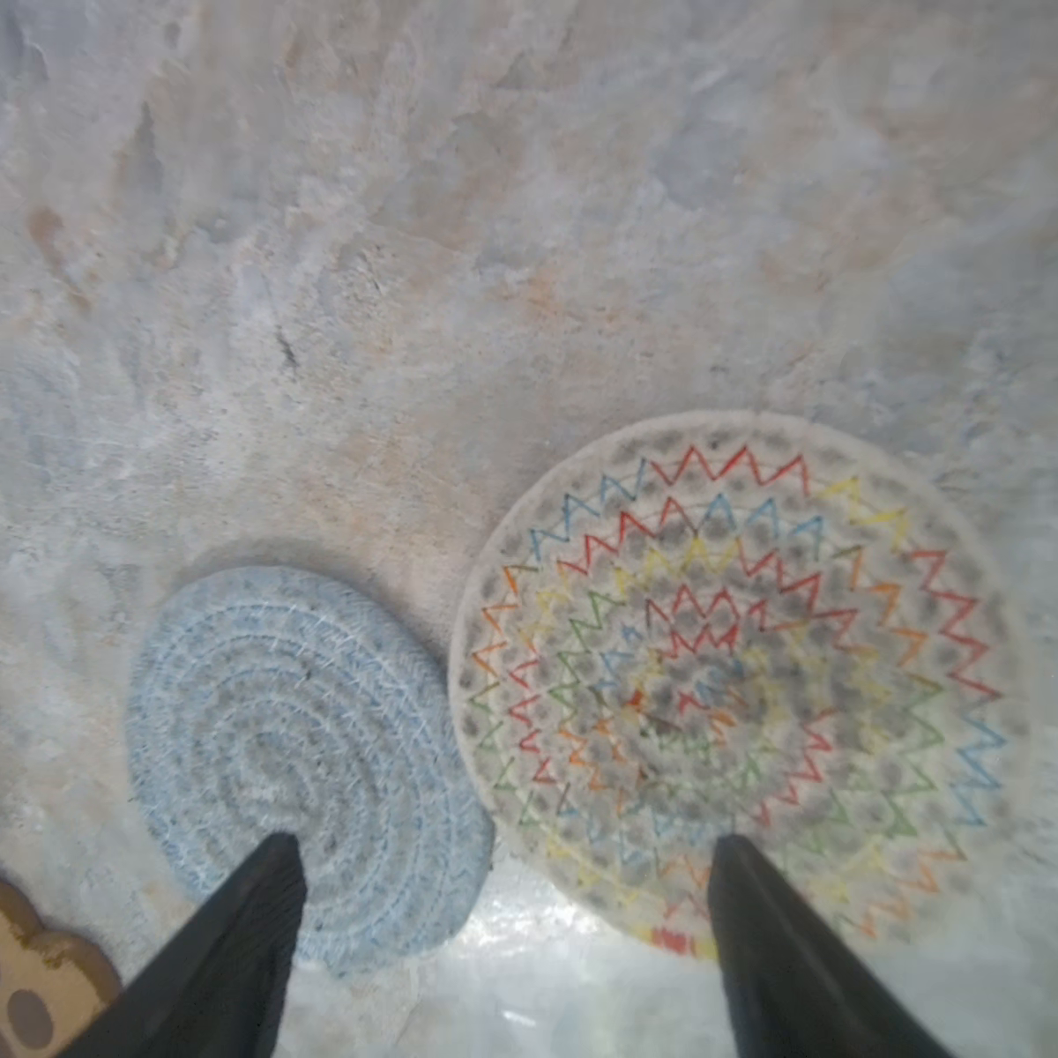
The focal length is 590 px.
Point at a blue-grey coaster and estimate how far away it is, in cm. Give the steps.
Pixel: (309, 778)
Edges: (234, 569), (367, 970)
Size in the image = √((367 − 234)² + (970 − 569)²) = 422 px
Actual size ≈ 10.3 cm
Distance from the camera = focal length × actual size ÷ size in the image = 590 × 10.3 ÷ 422 = 14.4 cm
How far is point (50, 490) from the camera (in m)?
0.171
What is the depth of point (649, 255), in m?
0.113
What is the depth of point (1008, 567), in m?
0.102
